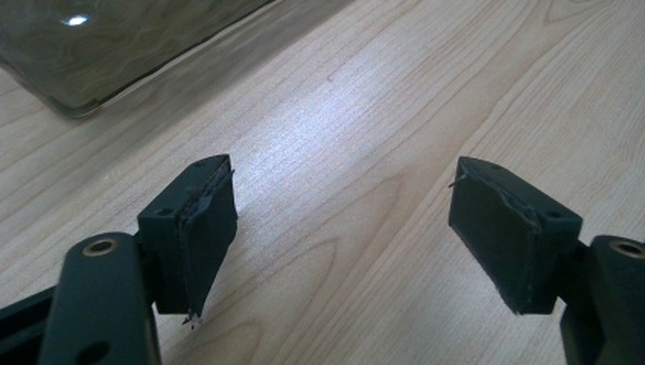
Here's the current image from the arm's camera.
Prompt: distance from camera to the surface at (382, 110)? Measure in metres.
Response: 0.149 m

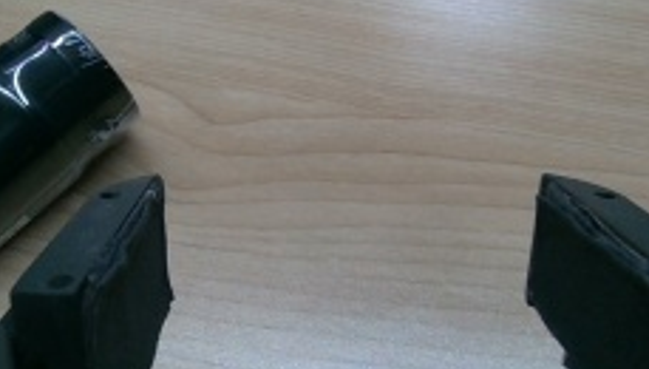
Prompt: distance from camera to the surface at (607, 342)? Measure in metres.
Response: 0.080 m

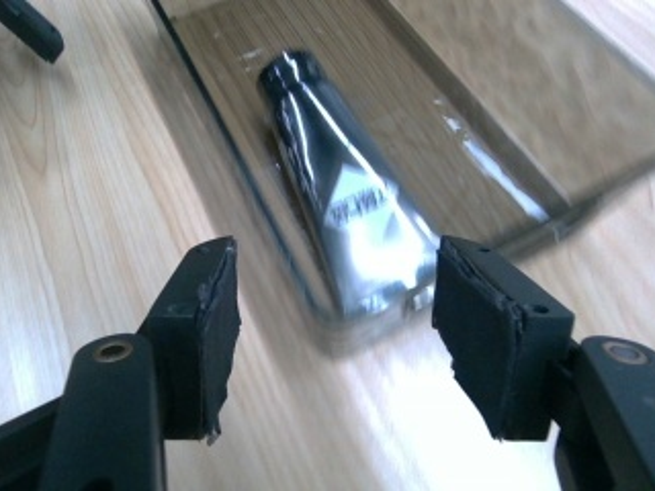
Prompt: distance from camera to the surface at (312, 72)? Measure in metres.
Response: 0.230 m

